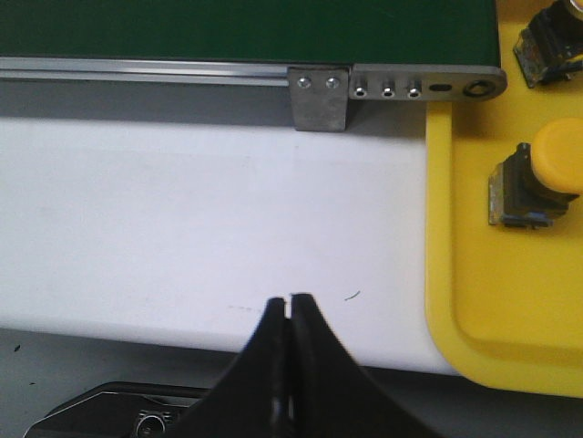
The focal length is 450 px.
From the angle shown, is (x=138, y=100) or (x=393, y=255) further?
(x=138, y=100)

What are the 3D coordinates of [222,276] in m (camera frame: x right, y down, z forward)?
(-0.041, 0.042, 0.278)

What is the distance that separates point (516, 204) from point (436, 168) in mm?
46

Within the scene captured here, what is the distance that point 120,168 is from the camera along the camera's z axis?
306 mm

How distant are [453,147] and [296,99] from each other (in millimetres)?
97

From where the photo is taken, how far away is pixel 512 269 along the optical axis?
0.264 meters

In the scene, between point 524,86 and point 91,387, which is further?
point 91,387

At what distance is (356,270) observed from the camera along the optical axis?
0.892 ft

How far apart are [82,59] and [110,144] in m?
0.074

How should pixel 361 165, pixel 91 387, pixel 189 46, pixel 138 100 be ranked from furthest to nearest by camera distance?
pixel 91 387 > pixel 138 100 > pixel 361 165 > pixel 189 46

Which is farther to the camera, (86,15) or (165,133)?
(165,133)

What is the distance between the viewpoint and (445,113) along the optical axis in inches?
10.50

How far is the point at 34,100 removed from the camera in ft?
1.072

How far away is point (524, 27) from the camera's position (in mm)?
314

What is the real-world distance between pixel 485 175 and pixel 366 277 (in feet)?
0.327

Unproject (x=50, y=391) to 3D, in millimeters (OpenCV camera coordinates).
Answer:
(-485, 371, 923)

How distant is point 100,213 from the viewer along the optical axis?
0.296 metres

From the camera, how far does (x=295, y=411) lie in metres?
0.095

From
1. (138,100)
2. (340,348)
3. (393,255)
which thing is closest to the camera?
(340,348)

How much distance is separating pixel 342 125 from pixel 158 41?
4.76 inches

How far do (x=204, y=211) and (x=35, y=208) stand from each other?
4.50 inches

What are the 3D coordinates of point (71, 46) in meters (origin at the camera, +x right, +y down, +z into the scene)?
(-0.120, -0.089, 0.250)

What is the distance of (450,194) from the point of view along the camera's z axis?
254mm
